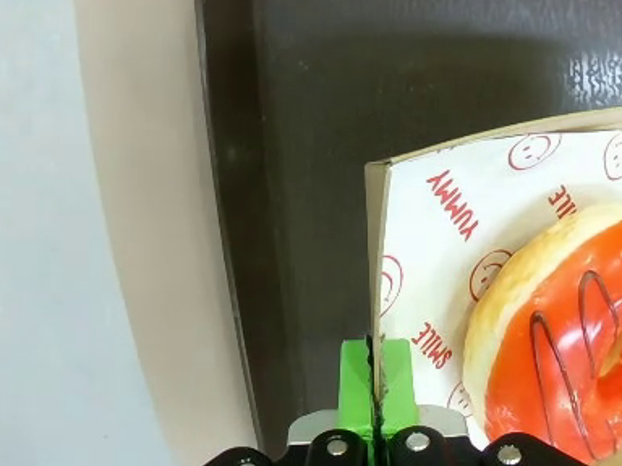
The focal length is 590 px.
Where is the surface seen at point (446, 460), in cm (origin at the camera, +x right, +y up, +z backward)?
(2.3, -4.0, -9.5)

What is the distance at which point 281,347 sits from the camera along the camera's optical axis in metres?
0.303

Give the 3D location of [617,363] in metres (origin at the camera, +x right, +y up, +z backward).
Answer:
(0.098, -0.044, -0.168)

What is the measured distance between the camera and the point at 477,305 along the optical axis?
153 millimetres

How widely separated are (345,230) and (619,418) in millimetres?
152

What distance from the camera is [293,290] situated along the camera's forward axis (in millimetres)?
292

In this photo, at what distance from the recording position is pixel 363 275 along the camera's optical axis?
0.937 ft

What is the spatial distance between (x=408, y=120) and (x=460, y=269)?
4.84 inches

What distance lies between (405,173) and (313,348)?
0.625 feet

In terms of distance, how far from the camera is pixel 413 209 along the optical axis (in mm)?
135

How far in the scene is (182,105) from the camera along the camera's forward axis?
26.4 centimetres

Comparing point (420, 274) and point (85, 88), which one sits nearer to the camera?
point (420, 274)

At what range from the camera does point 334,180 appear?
268mm

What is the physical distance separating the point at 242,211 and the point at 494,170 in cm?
14.7

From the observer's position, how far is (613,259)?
0.483 ft

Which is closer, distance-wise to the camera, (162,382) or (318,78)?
(318,78)

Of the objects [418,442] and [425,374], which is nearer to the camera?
[418,442]

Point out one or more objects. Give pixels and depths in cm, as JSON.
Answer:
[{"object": "tray", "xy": [342, 42], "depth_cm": 24.4}, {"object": "box", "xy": [417, 204], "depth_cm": 13.5}]
